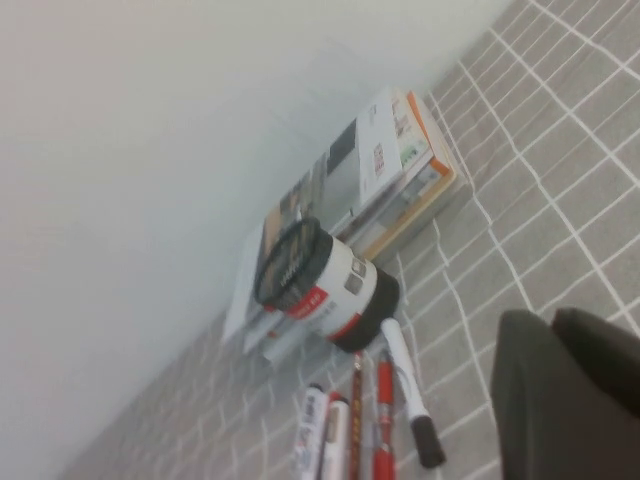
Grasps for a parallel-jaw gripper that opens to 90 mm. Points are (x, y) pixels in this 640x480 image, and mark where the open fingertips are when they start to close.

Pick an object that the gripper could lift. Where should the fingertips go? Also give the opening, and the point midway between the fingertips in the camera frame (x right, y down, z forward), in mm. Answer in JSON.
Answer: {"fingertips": [[398, 396], [428, 369]], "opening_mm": 32, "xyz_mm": [74, 100, 443]}

